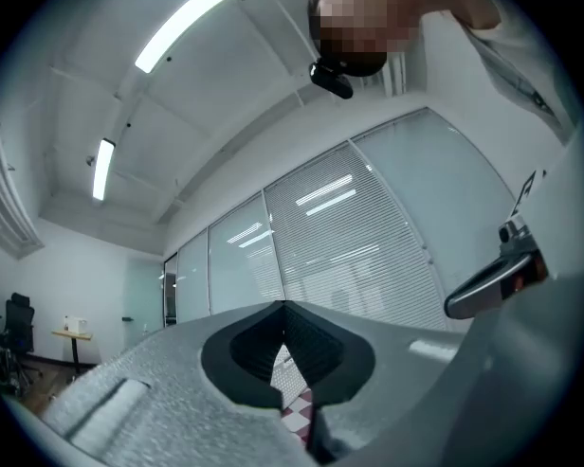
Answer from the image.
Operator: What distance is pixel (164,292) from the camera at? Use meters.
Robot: about 2.42 m
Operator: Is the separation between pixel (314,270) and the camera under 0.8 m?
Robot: no
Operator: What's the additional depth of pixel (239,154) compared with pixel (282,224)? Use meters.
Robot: about 0.78 m
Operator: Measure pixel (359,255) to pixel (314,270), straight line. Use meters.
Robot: about 0.37 m
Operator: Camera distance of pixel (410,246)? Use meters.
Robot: about 0.84 m
